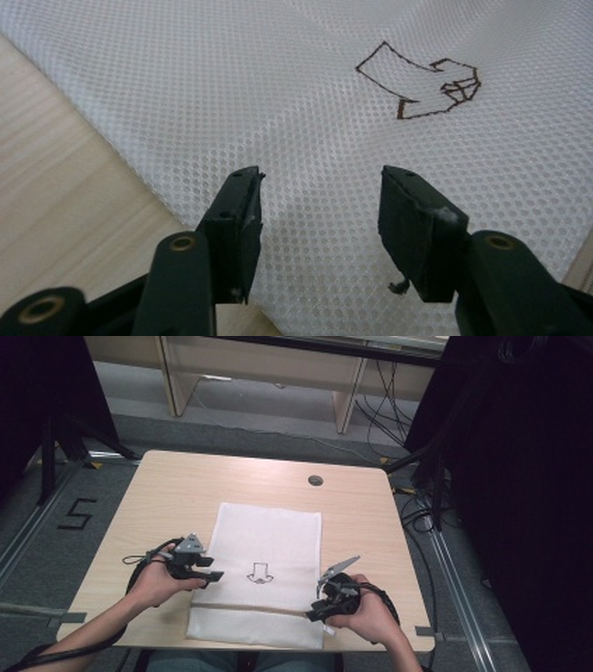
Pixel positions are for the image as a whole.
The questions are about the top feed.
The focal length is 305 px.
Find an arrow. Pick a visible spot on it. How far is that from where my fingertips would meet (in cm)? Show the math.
Where the fingertips would meet: pixel (323, 173), depth ≈ 11.2 cm
Arrow: pixel (420, 87), depth ≈ 17.9 cm
Ahead = object depth - fingertip depth = 17.9 - 11.2 = 6.7 cm
Right of the fingertips ≈ 6.3 cm
Down from the fingertips ≈ -5.0 cm
Distance = sqrt(ahead^2 + right^2 + down^2) = sqrt(6.7^2 + 6.3^2 + (-5.0)^2) = 10.5 cm
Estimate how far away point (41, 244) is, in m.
0.123
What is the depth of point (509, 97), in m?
0.176
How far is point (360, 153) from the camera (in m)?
0.155
